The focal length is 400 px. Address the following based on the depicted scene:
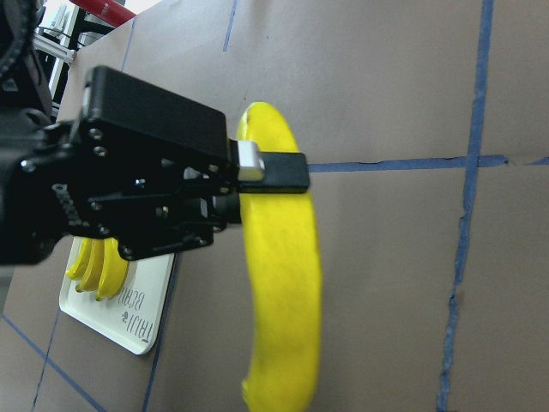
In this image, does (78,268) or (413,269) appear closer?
(413,269)

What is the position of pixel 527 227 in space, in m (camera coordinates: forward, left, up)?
(0.298, -0.189, -0.017)

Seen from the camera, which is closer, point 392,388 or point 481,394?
point 481,394

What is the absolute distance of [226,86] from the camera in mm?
616

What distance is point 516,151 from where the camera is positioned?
12.38 inches

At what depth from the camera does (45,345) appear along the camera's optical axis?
33.38 inches

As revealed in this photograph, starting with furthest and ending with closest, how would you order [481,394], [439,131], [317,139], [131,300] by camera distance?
[131,300] → [317,139] → [439,131] → [481,394]

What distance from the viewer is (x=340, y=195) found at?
421 millimetres

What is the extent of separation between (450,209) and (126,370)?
53.5cm

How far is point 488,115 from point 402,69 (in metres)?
0.11

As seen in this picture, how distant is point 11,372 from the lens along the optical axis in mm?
950

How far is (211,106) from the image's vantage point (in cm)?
63.5

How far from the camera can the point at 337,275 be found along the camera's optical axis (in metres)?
0.40

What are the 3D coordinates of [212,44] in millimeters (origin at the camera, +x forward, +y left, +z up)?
(676, 108, 274)

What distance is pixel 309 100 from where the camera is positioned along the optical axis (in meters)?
0.48

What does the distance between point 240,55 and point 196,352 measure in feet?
1.43

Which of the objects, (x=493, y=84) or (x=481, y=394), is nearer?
(x=481, y=394)

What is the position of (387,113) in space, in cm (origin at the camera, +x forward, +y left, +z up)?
(40.5, -11.4, 9.3)

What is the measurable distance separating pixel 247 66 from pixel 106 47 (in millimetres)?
637

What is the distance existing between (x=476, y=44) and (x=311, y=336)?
302 millimetres

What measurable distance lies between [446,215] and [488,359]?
0.12 m

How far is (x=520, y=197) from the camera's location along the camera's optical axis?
12.02 inches

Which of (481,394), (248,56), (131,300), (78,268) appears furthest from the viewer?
(78,268)
